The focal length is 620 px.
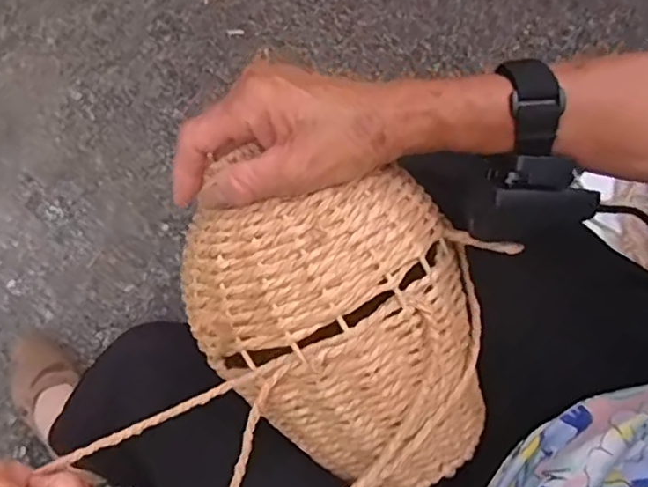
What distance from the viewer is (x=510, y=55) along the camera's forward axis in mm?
1141

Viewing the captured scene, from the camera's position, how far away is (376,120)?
0.324 metres

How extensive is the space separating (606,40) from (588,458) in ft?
3.416

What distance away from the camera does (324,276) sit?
331 millimetres

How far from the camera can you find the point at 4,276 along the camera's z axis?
3.149 feet

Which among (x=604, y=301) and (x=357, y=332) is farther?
(x=604, y=301)

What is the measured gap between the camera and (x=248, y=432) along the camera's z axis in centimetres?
35.6

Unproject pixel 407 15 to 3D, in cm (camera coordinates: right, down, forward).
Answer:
(15.5, -42.6, 117.7)

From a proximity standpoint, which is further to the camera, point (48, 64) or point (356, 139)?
point (48, 64)

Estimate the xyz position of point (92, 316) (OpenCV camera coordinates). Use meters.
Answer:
(-0.345, 0.109, 0.918)

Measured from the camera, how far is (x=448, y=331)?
0.375 meters

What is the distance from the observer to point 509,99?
1.087ft

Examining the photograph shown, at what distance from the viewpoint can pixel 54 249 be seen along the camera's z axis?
97.6cm

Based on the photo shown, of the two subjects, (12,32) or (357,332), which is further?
(12,32)

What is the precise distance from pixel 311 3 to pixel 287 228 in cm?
95.1

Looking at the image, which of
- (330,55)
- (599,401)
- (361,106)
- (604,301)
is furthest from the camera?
(330,55)

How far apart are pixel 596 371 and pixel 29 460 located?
74.7 centimetres

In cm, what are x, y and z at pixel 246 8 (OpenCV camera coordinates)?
(-14.6, -44.1, 117.8)

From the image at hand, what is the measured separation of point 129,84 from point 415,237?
89.9cm

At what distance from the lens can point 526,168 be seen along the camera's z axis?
33.0cm

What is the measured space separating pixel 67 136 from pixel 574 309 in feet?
2.935

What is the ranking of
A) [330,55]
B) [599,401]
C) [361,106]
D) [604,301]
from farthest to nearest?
[330,55] > [604,301] > [599,401] > [361,106]

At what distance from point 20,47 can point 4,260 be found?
42.2cm
